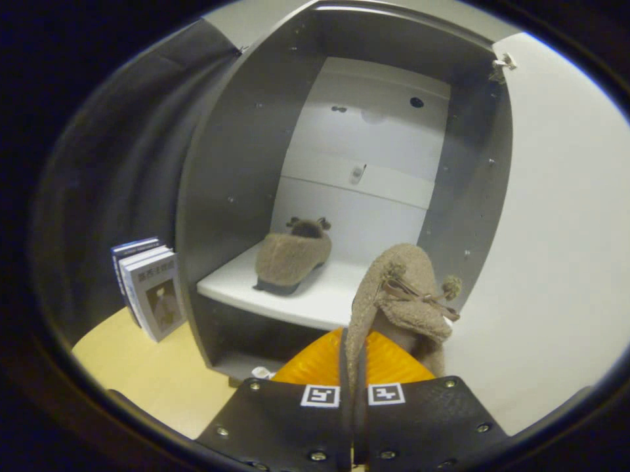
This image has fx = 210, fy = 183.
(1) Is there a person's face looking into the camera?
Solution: No, nobody is looking into the camera.
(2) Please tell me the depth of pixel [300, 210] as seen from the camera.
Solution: 0.505m
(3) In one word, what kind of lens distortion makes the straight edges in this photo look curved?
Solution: Fisheye
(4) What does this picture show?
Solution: A gripper with orange fingers holds a fuzzy brown slipper in front of an open cabinet, where a similar slipper sits on a shelf, with books on a table to the left.
